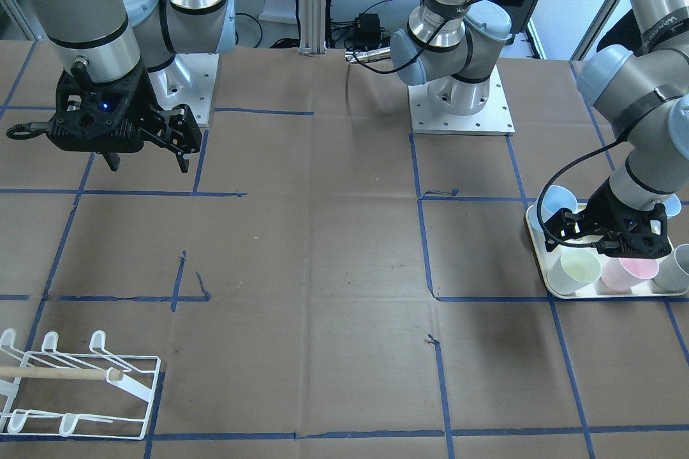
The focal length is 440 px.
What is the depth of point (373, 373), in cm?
79.3
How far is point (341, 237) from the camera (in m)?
0.924
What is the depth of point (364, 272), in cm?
88.6
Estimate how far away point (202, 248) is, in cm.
89.8
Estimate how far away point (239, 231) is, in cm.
91.9
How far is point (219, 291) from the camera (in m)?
0.856
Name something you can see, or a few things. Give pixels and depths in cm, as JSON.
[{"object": "white wire cup rack", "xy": [95, 393], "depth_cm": 74.7}, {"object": "aluminium frame post", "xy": [312, 12], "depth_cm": 108.8}]
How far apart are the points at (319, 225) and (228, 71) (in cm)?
52.0
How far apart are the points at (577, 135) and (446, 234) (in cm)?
46.2
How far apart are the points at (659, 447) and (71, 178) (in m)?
1.246
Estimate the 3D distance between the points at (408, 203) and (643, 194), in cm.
46.6
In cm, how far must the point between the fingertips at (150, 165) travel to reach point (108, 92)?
16.3
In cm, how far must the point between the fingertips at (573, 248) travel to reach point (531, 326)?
17.1
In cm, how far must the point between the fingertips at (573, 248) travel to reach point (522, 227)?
17.9
